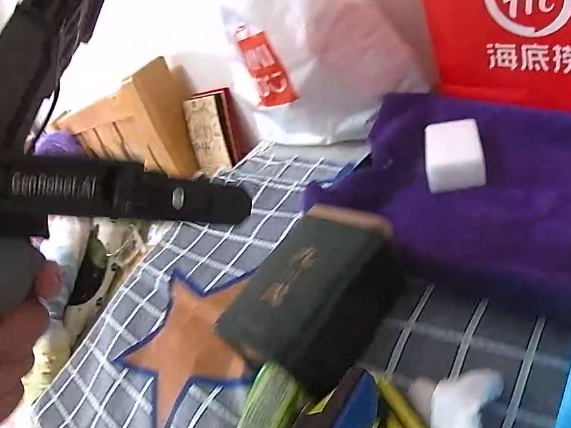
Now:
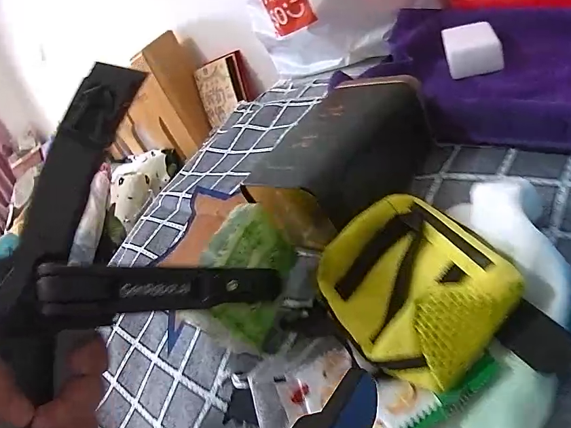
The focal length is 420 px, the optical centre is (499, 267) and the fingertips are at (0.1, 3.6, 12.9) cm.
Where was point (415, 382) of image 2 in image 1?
out of view
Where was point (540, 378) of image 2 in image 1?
out of view
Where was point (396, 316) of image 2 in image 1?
out of view
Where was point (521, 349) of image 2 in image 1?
out of view
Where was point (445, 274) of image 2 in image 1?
out of view
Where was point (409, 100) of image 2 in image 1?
[379, 251]
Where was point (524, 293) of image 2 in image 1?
out of view
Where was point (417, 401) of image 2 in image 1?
out of view
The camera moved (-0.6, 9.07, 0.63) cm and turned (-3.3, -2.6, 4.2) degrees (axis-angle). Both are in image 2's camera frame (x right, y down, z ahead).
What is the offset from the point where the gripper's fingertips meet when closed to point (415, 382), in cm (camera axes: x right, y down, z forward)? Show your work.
Same point in image 1: out of view, so can't triangulate
Estimated depth ~ 16.6 cm
Right of the camera ~ -3.4 cm
Down from the camera ~ 4.7 cm
Offset = (right, down, depth) - fingertips = (-3.4, 4.7, 16.6) - (0.1, 3.6, 12.9) = (-3.5, 1.1, 3.7) cm
If I closed now, would that point be between the fingertips? no
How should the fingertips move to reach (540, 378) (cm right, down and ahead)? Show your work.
Same point in image 1: out of view, so can't triangulate
Estimated depth ~ 16.7 cm
Right of the camera = (x - centre x) * depth / focal length = (540 - 499) * 16.7 / 420 = 1.6 cm
Down from the camera = (y - centre y) * depth / focal length = (378 - 267) * 16.7 / 420 = 4.4 cm
Offset = (right, down, depth) - fingertips = (1.6, 4.4, 16.7) - (0.1, 3.6, 12.9) = (1.5, 0.8, 3.8) cm
If I closed now, would that point be between the fingertips? no
